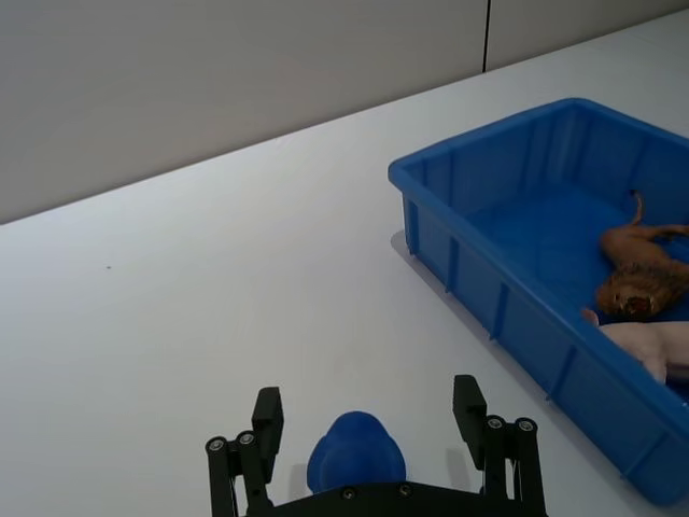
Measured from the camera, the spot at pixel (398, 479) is 7.2 inches away.
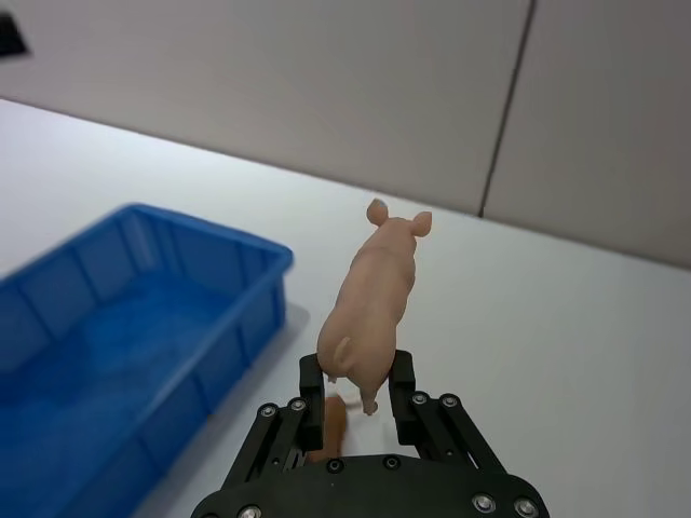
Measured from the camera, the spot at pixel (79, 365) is 13.1 inches away.
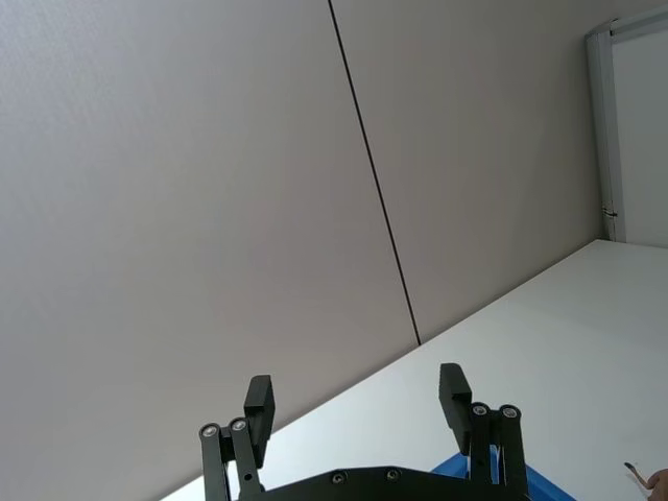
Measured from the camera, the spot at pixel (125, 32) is 15.5 inches away.
